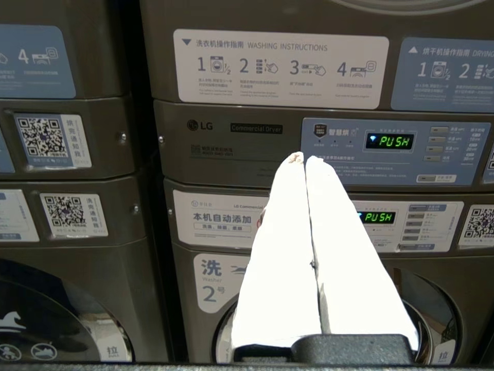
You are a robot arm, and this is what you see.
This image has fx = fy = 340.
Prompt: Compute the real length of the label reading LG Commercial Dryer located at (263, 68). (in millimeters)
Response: about 285 mm

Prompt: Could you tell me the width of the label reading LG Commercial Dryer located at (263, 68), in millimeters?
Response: about 94 mm

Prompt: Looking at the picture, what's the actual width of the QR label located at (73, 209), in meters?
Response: about 0.096 m

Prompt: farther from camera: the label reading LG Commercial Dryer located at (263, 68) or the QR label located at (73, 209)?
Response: the QR label

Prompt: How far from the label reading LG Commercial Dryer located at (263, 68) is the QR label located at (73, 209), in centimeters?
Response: about 40.1 cm

